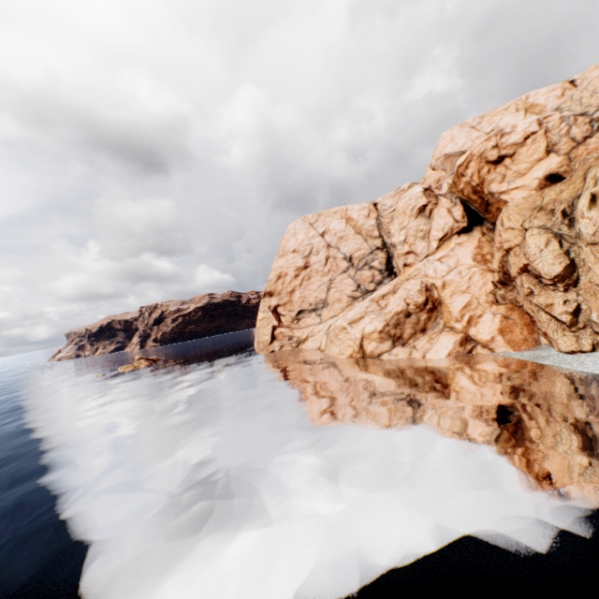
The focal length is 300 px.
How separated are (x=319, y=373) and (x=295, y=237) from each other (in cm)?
4291

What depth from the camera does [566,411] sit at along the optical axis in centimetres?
1650

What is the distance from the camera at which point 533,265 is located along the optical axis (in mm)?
24109

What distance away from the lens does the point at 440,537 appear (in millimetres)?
10070

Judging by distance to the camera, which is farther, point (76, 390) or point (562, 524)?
point (76, 390)

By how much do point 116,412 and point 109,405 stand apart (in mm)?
4322

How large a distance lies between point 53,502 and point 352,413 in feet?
59.8

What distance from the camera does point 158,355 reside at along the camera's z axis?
259 ft

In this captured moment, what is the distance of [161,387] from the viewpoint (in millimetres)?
40031

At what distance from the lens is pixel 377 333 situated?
36.0 meters

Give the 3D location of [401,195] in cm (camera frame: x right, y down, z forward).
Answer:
(1976, -2031, 5828)

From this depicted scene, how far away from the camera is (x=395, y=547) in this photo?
394 inches

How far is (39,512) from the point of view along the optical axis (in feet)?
51.9

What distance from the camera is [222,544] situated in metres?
11.5

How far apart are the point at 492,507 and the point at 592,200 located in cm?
2390

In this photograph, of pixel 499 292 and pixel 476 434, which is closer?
pixel 476 434

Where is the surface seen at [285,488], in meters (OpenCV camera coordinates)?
(-0.64, 8.91, 14.15)

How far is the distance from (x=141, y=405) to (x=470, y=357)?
114ft

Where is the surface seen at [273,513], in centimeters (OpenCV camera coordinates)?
(-108, 900, 1260)

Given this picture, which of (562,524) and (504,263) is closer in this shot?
(562,524)

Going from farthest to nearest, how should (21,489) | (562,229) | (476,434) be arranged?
(562,229)
(21,489)
(476,434)

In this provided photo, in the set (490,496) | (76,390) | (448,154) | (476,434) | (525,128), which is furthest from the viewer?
(448,154)

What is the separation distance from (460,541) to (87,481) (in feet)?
66.4
